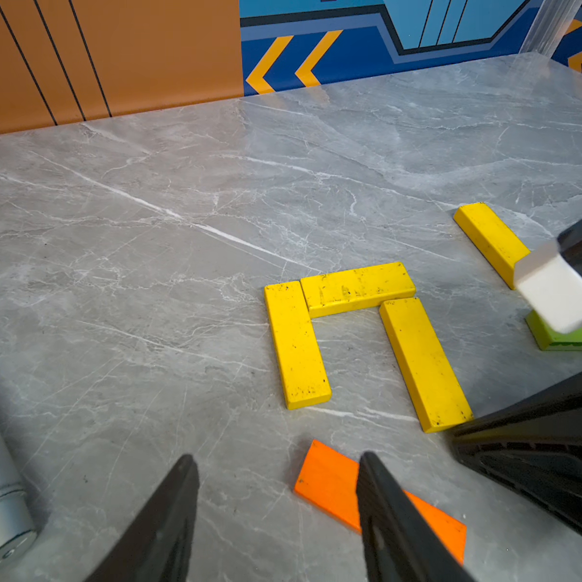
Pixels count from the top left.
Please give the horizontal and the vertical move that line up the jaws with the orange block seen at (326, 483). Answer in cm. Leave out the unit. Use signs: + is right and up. [+2.6, -8.9]
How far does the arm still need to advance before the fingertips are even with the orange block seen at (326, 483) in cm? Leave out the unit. 5.5
